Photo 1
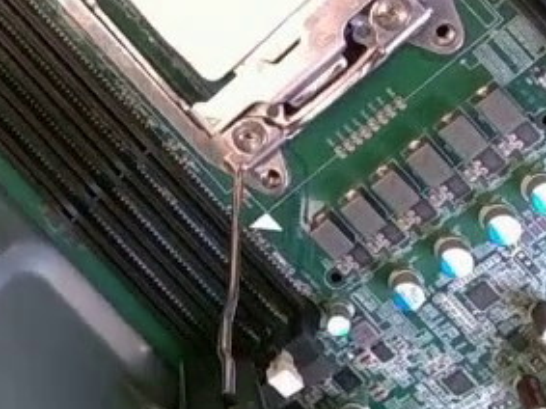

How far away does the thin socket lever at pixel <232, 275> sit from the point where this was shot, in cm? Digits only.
19.7

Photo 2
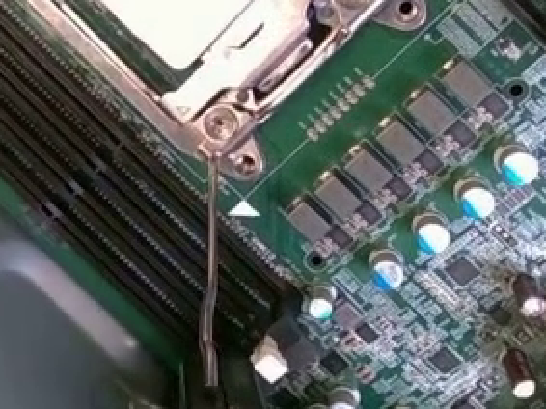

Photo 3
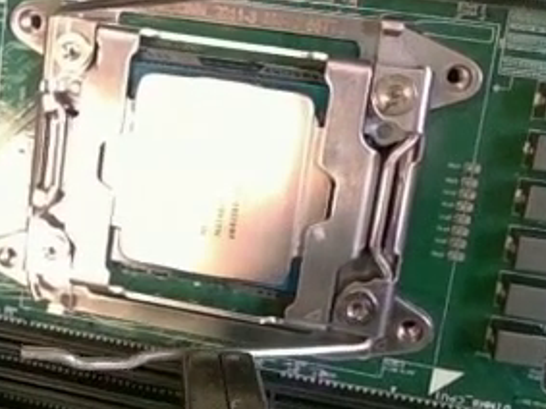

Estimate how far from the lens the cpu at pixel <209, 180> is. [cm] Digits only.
16.2

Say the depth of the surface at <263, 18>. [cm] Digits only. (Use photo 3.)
16.0

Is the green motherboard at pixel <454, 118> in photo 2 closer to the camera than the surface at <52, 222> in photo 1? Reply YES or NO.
YES

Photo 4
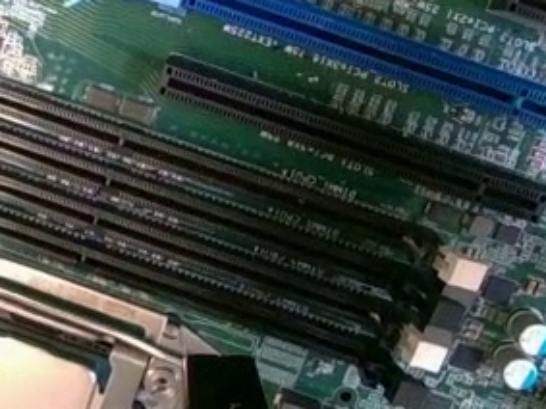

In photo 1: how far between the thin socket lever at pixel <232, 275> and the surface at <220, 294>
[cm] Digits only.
1.9

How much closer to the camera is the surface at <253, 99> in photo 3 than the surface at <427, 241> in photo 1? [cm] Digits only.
4.5

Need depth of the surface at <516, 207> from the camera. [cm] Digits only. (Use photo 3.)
16.8

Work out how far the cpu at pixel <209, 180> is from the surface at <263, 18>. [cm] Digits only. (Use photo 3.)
3.6

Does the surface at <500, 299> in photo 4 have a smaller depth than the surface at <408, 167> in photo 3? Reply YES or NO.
NO

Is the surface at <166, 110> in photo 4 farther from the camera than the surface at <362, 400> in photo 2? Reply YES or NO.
NO

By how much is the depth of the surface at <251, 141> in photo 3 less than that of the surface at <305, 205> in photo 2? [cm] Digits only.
3.7

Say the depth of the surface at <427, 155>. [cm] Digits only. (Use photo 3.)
16.6

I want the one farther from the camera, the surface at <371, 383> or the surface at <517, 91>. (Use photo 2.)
surface at <371, 383>

